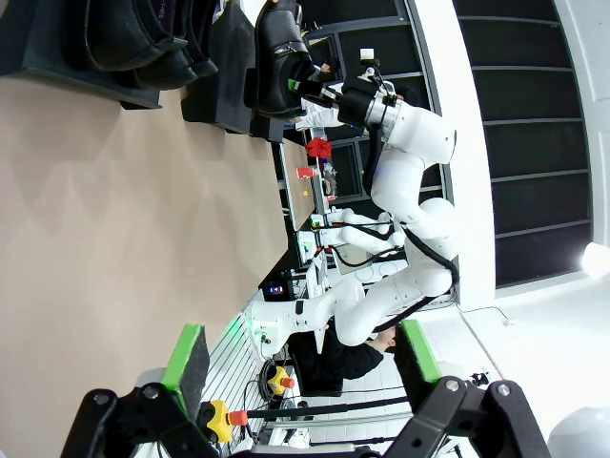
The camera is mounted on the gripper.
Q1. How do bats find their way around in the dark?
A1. Many bats make high-pitched sounds and listen for the echoes.

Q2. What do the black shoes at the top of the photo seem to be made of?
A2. They seem to be made of leather or something like it.

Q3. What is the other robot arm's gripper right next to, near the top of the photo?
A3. A black shoe

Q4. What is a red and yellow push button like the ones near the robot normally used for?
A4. Stopping the machine in an emergency

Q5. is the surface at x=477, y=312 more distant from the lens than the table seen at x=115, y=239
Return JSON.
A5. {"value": true}

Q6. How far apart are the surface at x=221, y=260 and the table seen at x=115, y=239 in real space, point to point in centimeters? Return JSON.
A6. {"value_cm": 31}

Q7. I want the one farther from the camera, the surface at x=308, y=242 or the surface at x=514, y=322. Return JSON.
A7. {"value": "surface at x=514, y=322"}

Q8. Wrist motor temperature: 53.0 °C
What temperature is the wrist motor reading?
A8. 53.0 °C

